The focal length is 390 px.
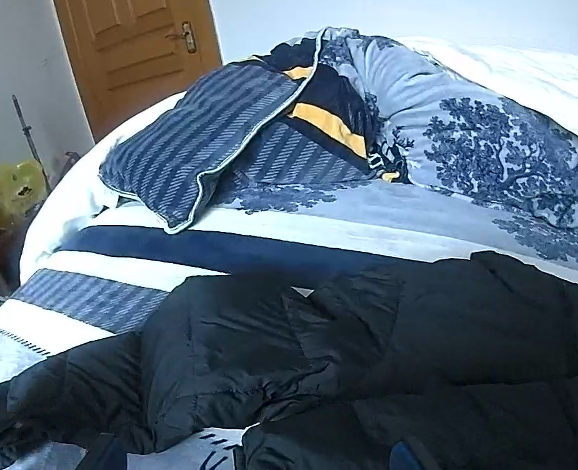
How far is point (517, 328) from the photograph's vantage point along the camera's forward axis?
33.3 cm

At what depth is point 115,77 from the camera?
1996 millimetres

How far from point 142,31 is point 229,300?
79.03 inches

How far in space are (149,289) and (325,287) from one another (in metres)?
0.267

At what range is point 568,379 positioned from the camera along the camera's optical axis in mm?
260

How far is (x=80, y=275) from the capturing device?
23.75 inches

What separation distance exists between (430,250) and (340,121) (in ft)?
1.087

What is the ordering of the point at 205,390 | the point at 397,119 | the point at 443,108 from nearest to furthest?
the point at 205,390 < the point at 443,108 < the point at 397,119

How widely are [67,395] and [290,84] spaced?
2.280ft

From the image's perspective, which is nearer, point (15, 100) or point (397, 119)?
point (397, 119)

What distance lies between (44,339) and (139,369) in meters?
0.223

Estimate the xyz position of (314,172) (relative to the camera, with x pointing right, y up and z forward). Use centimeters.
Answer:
(5.1, 12.3, 74.8)

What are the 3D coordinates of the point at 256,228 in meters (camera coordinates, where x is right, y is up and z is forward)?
(-0.054, 0.011, 0.643)

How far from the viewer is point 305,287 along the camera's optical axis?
492 millimetres

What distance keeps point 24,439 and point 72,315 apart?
0.951ft

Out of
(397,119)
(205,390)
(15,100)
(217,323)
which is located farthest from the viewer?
(15,100)

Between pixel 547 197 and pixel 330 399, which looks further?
pixel 547 197

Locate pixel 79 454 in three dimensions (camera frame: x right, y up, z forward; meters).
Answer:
(-0.203, -0.201, 0.284)

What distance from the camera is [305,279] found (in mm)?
507

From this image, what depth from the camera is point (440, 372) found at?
0.299 metres

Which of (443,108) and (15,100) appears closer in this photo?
(443,108)

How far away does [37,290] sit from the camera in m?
0.592

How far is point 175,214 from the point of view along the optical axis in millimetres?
684
